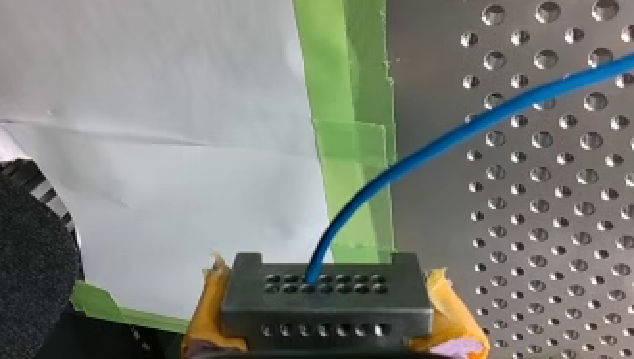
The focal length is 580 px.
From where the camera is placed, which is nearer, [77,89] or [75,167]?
[77,89]

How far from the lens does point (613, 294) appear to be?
0.32 metres

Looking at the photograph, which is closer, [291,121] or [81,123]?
[291,121]

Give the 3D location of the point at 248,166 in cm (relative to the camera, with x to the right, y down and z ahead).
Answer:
(-4.1, -0.8, 35.0)

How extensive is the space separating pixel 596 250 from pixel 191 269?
289 mm

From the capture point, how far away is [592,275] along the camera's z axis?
30.8 cm

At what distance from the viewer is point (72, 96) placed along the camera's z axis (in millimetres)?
388

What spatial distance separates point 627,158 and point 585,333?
13.0cm

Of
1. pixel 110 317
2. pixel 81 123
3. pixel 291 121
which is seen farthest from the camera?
pixel 110 317

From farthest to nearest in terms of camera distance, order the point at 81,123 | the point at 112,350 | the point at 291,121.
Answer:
the point at 112,350
the point at 81,123
the point at 291,121

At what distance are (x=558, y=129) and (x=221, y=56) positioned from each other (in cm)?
16.8

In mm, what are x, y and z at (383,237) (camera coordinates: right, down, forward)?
(40, 35, 344)

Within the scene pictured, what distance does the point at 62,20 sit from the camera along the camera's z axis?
0.34m

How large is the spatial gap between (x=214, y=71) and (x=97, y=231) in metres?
0.24

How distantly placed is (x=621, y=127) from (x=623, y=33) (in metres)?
0.04

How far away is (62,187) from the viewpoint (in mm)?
471

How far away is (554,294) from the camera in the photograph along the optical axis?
0.33m

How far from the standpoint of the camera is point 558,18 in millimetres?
230

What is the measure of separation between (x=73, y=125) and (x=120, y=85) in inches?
2.90

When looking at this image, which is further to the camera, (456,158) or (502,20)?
(456,158)

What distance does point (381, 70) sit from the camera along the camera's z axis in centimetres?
27.2

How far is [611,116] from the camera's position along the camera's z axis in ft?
0.81

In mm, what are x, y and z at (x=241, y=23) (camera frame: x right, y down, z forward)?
(-37, -76, 286)
